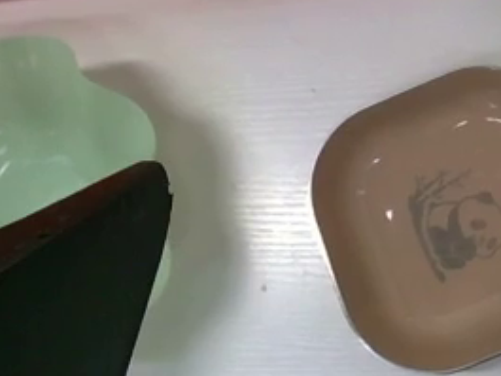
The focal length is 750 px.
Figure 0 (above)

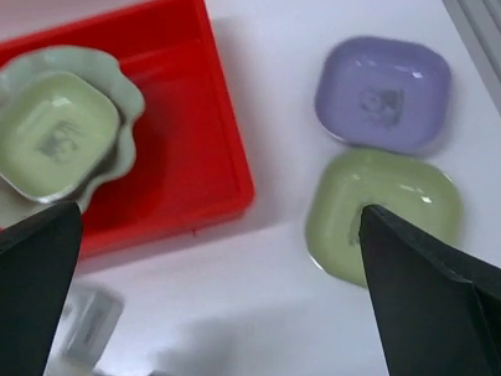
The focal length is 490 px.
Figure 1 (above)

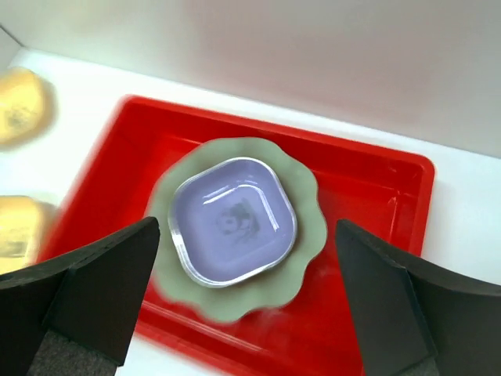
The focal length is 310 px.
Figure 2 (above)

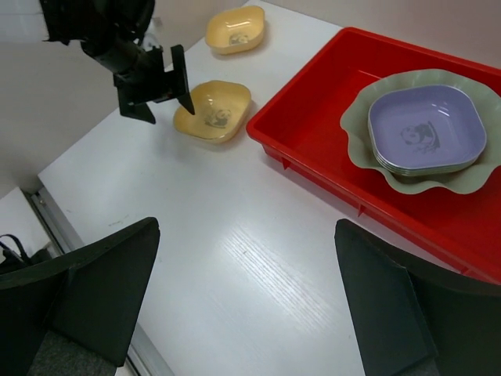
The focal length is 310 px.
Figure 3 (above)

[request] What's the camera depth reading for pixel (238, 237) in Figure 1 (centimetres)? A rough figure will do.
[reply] Looks like 53 centimeters.
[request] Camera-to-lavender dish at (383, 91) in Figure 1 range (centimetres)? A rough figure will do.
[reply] That's 57 centimeters.
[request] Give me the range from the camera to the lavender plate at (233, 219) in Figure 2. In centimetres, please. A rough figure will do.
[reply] I'd say 41 centimeters.
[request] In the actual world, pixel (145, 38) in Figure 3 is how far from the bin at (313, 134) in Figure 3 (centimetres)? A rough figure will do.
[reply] I get 32 centimeters.
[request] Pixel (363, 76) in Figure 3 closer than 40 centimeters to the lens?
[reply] no
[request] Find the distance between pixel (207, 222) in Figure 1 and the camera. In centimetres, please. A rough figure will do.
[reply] 48 centimeters.
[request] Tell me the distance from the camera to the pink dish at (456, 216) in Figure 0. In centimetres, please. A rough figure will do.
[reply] The depth is 40 centimeters.
